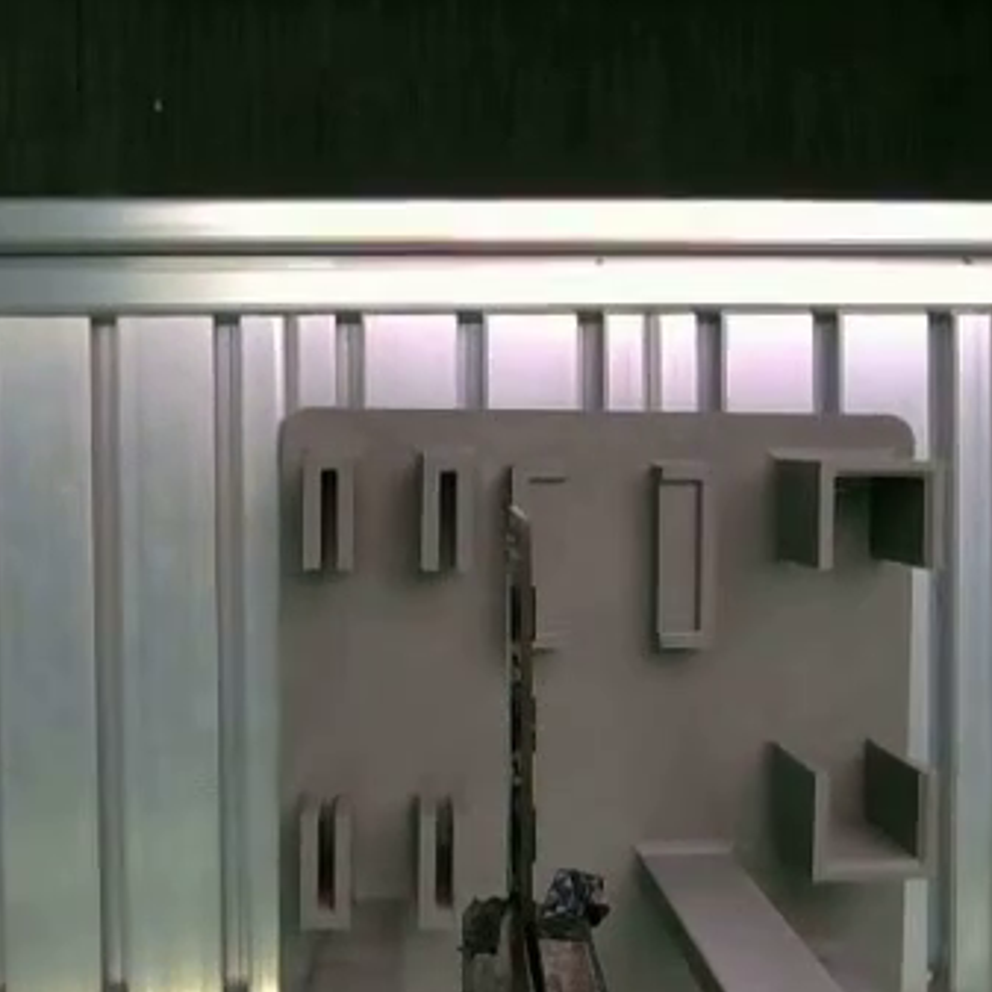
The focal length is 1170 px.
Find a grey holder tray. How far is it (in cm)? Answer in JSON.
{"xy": [725, 554], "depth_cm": 38.1}
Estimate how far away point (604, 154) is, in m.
1.208
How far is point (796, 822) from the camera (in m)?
0.361
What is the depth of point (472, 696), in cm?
37.7
